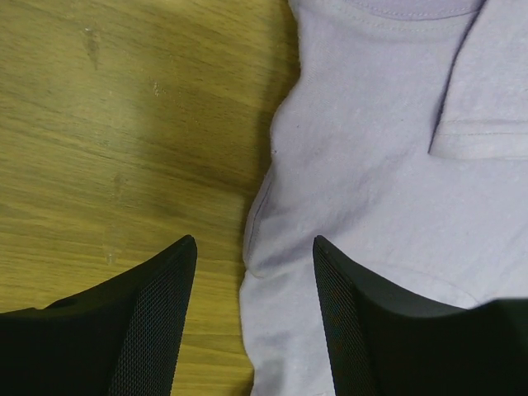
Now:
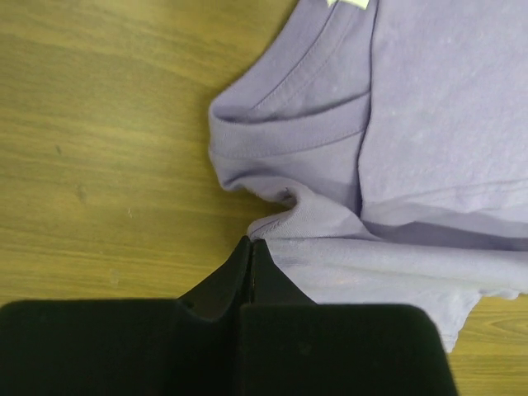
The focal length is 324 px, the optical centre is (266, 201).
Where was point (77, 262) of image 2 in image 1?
[70, 155]
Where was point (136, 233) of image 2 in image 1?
[159, 123]
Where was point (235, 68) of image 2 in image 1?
out of view
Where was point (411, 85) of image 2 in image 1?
out of view
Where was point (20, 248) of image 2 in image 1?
out of view
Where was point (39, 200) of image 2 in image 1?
[29, 44]
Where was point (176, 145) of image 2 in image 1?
out of view
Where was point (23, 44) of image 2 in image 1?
out of view
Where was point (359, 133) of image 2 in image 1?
[470, 17]
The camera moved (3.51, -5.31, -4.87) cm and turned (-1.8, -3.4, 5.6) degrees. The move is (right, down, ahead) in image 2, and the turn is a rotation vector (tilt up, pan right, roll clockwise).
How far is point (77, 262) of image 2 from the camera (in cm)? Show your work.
Same point in image 1: (70, 155)
Lens distortion: small
Corrected for the turn = (70, 155) rotated by (1.8, 3.4, -5.6) degrees = (91, 164)
Disparity in y = 164 − 262 = -98 px
Pixels from centre = 164 − 201 = -37 px
Depth = (focal length × move down − pixels from centre × move ahead) / disparity = (324 × (-5.31) − (-37) × (-4.87)) / (-98) = (-1720.44 − 180.19) / (-98) = -1900.63 / (-98) = 19.4 cm
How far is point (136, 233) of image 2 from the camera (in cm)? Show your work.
Same point in image 1: (159, 123)
Lens distortion: small
Corrected for the turn = (159, 123) rotated by (1.8, 3.4, -5.6) degrees = (172, 124)
Disparity in y = 124 − 233 = -109 px
Pixels from centre = 124 − 201 = -77 px
Depth = (focal length × move down − pixels from centre × move ahead) / disparity = (324 × (-5.31) − (-77) × (-4.87)) / (-109) = (-1720.44 − 374.99) / (-109) = -2095.43 / (-109) = 19.2 cm
